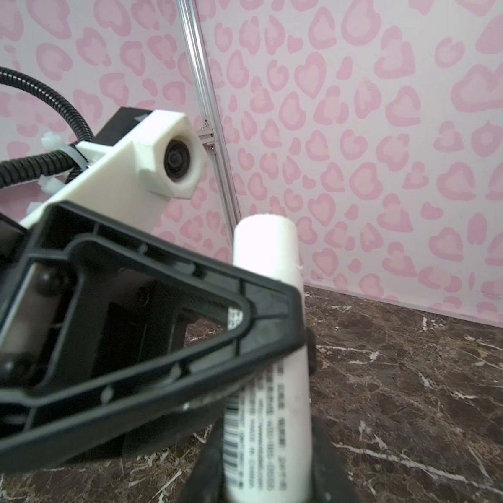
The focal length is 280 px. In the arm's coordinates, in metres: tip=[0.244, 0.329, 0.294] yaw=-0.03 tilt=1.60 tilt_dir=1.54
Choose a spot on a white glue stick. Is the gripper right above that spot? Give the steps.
White glue stick: at (268, 414)
Spot straight below the gripper: (261, 413)
Error right in the image ≈ 0.006 m
Error up in the image ≈ -0.017 m
Image right, in the arm's axes = (cos(yaw), sin(yaw)) = (cos(-0.03), sin(-0.03)) = (1.000, -0.030)
Image up, in the arm's axes = (-sin(yaw), cos(yaw)) = (0.030, 1.000)
Move = error right × image right + error up × image up = 0.006 × (1.000, -0.030) + (-0.017) × (0.030, 1.000) = (0.005, -0.017) m
Target = tip + move = (0.244, 0.329) + (0.005, -0.017) = (0.249, 0.312) m
Length of the move = √(0.005² + (-0.017)²) = 0.018 m
Lined up (within 0.02 m)? 0.018 < 0.02, so yes
